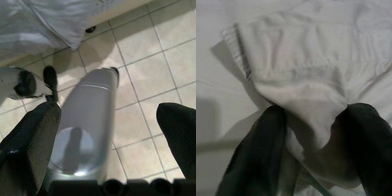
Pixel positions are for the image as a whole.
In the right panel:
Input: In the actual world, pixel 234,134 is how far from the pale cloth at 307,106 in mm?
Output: about 43 mm
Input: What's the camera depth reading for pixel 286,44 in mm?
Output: about 92 mm
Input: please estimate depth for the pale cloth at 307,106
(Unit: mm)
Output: about 80 mm
